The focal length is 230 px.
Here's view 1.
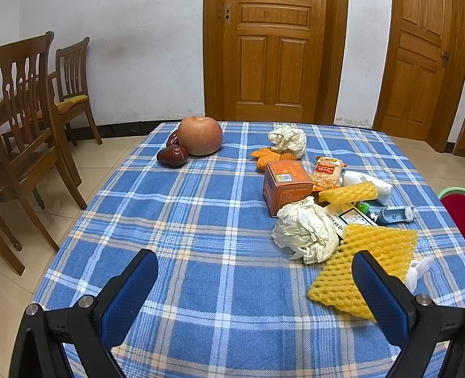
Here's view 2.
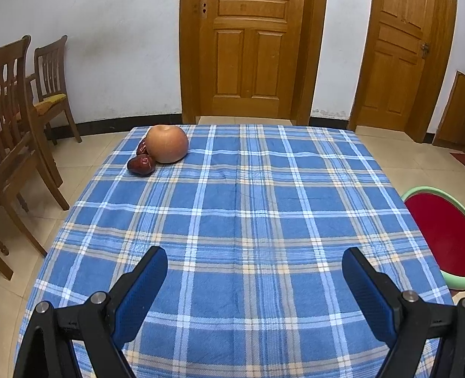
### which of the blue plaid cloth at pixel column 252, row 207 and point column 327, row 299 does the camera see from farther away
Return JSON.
{"estimate": "blue plaid cloth at pixel column 252, row 207"}

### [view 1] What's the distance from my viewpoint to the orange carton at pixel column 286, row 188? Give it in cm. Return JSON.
{"estimate_cm": 24}

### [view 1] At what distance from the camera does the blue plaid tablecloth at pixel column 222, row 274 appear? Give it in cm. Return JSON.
{"estimate_cm": 21}

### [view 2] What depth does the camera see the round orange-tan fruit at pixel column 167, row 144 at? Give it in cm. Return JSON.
{"estimate_cm": 36}

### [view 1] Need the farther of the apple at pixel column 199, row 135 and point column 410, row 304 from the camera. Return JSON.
{"estimate": "apple at pixel column 199, row 135"}

